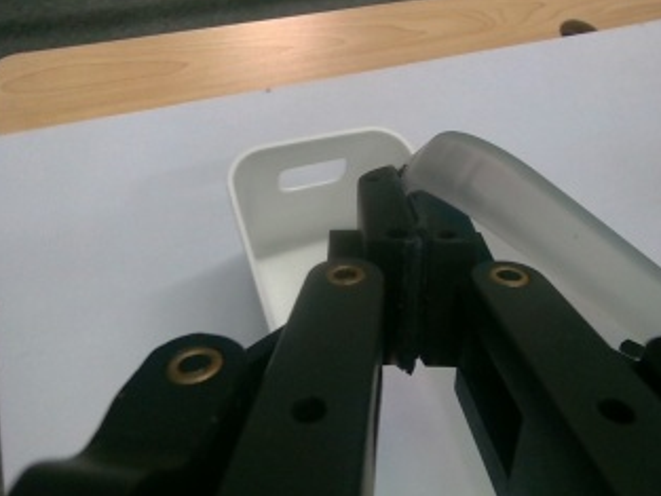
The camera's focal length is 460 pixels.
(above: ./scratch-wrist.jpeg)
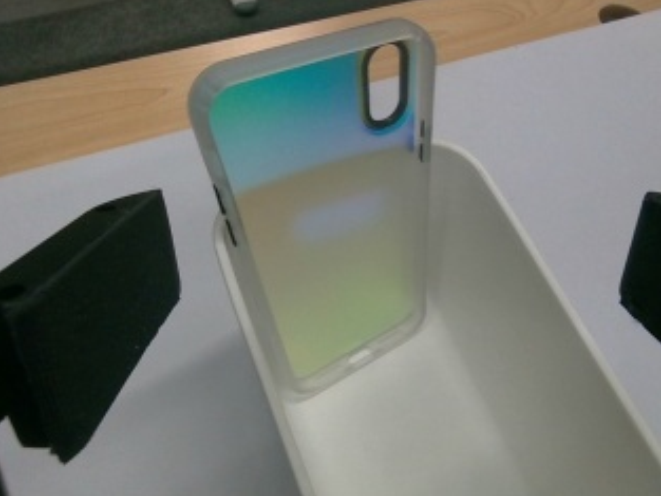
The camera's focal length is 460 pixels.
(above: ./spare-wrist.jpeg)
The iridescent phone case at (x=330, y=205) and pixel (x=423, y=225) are forty-seven millimetres apart.
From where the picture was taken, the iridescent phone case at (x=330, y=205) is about one hundred sixty-six millimetres away.
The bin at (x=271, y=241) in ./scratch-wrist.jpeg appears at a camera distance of three hundred three millimetres.
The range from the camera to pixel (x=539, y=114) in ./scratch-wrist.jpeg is three hundred eighty-five millimetres.
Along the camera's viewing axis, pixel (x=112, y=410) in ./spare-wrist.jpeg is two hundred eleven millimetres out.
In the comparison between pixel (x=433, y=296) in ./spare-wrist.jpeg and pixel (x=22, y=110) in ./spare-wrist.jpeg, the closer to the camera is pixel (x=433, y=296) in ./spare-wrist.jpeg.
